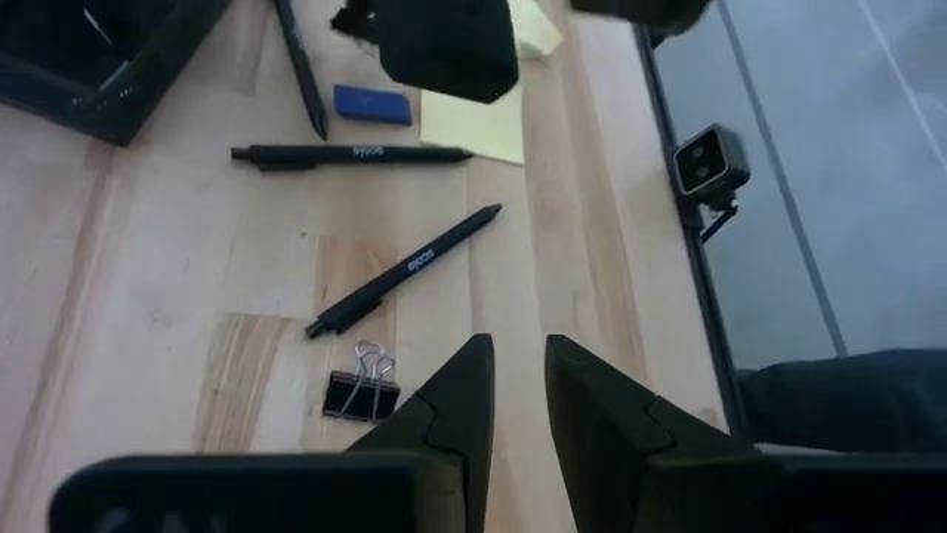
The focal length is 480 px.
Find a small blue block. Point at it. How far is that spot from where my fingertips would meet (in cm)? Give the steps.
Where the fingertips would meet: at (522, 355), depth ≈ 11.0 cm
Small blue block: at (372, 104), depth ≈ 29.8 cm
Forward = object depth − fingertip depth = 29.8 − 11.0 = 18.8 cm
Right of the fingertips ≈ -7.6 cm
Down from the fingertips ≈ -12.3 cm
Straight-line distance = √(forward² + right² + down²) = √(18.8² + (-7.6)² + (-12.3)²) = 23.7 cm
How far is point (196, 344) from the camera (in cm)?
21.6
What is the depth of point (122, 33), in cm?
25.1
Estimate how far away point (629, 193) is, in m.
0.375
